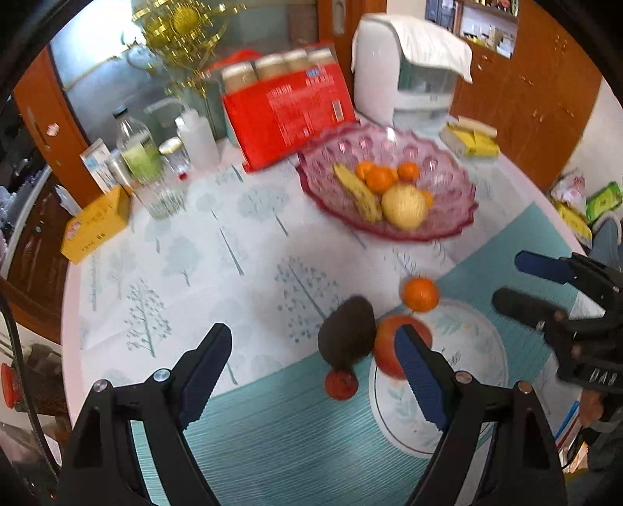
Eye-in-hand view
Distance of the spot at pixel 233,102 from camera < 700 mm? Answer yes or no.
yes
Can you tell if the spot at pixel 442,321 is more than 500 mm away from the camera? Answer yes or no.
no
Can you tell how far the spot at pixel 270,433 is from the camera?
I'd estimate 207 mm.
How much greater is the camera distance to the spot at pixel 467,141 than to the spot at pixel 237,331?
It's 135 mm farther away.
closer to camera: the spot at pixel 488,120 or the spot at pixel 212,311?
Closer: the spot at pixel 212,311
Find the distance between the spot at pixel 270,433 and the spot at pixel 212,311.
They're about 162 mm apart.
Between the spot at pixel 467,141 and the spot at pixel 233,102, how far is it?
About 487 mm.
